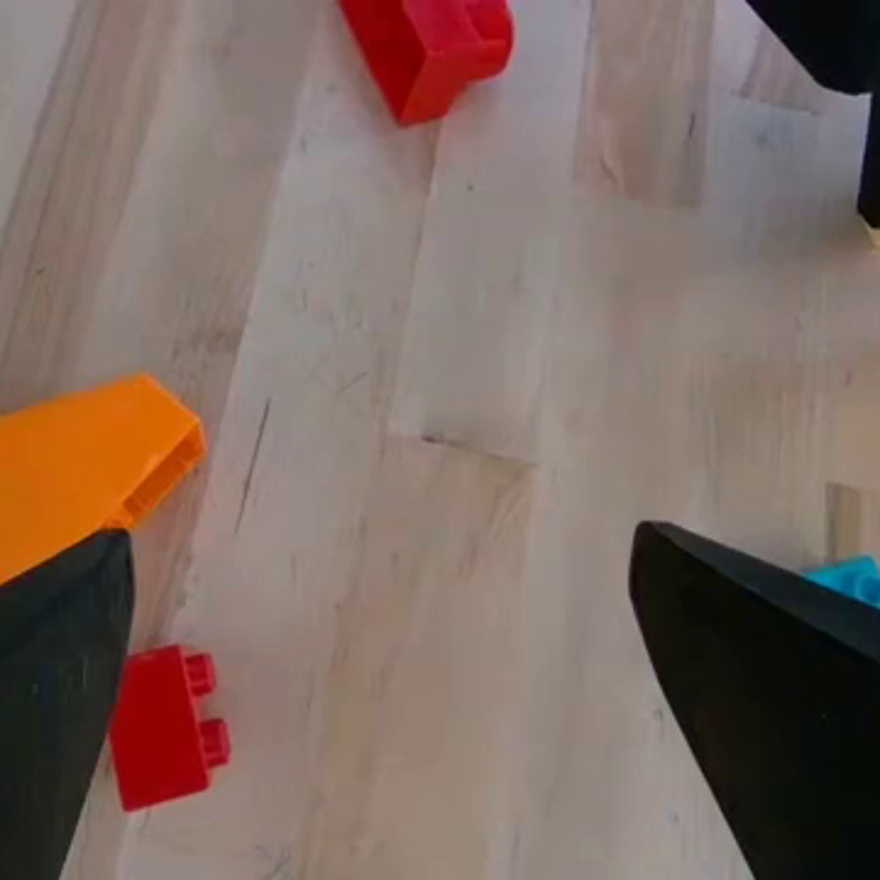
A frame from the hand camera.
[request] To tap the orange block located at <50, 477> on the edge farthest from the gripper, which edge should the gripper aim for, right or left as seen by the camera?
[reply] left
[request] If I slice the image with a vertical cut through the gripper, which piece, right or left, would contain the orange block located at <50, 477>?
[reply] left
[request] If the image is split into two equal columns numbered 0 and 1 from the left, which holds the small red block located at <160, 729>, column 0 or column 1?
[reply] column 0
